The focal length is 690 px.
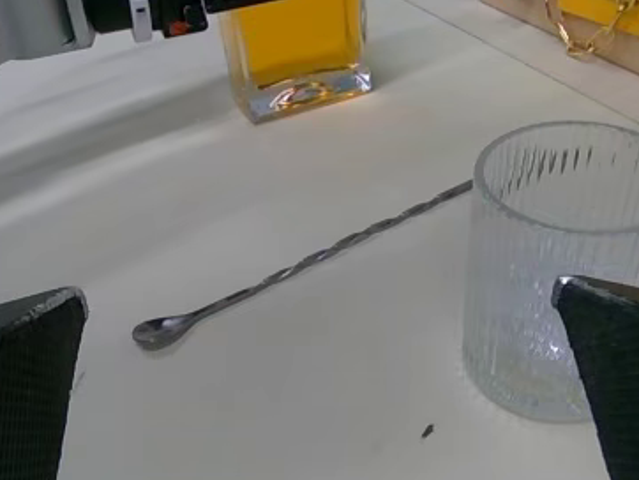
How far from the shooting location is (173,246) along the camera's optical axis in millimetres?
365

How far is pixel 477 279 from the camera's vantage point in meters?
0.26

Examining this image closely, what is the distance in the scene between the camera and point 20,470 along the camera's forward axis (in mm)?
73

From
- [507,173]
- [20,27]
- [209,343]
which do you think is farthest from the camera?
[20,27]

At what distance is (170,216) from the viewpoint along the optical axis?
38.7cm

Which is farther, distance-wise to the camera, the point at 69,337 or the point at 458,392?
the point at 458,392

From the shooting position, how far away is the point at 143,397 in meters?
0.29

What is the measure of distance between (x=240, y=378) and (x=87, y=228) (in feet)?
0.48

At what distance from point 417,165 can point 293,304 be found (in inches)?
5.10

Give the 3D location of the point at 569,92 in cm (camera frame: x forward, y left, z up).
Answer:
(45.6, -15.7, 9.3)

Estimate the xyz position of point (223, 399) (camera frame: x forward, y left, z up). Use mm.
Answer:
(286, 41, -66)

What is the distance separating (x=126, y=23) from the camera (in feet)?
1.30

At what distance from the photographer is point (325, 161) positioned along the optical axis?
1.372ft

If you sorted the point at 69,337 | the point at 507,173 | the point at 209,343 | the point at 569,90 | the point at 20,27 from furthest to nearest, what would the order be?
the point at 569,90
the point at 20,27
the point at 209,343
the point at 507,173
the point at 69,337

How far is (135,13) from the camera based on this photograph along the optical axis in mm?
383

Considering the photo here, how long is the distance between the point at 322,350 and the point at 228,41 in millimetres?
235

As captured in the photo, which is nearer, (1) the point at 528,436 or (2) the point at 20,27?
(1) the point at 528,436

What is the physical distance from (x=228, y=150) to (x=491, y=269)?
0.23m

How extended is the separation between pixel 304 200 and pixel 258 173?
0.04 metres

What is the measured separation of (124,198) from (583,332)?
0.34 metres

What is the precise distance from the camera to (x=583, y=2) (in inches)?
18.55

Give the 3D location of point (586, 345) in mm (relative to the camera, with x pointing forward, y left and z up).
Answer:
(100, -37, -15)
